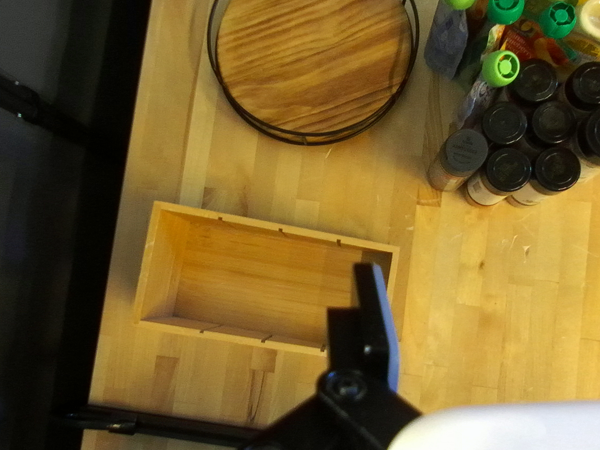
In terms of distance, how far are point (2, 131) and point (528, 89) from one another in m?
0.611

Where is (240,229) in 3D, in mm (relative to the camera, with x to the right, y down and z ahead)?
(-68, 5, 629)

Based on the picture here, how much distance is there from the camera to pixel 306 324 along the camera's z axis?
62.6 centimetres

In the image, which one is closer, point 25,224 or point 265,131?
point 265,131

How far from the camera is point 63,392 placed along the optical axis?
0.839 m

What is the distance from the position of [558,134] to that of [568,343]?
239mm

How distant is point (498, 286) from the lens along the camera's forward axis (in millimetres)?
620

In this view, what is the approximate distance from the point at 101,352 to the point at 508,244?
49.2 centimetres

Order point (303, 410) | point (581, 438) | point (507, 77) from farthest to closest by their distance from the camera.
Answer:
1. point (507, 77)
2. point (303, 410)
3. point (581, 438)

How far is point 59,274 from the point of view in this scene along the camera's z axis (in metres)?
0.816

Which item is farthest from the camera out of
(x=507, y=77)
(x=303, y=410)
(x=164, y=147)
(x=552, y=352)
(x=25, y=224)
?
(x=25, y=224)

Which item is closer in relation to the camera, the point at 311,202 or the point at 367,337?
the point at 367,337

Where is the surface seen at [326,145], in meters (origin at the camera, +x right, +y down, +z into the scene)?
(0.032, -0.094, 0.658)

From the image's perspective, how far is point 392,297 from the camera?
23.74 inches

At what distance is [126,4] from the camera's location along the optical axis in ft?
3.089

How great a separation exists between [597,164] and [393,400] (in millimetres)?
518

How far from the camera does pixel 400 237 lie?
637 millimetres

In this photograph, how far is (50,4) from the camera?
2.528 feet

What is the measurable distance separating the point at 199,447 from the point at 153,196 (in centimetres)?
30.0

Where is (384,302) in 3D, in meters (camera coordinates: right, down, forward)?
(0.019, 0.018, 0.125)

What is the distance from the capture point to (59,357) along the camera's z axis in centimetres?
82.6

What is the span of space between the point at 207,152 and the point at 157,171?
2.58 inches
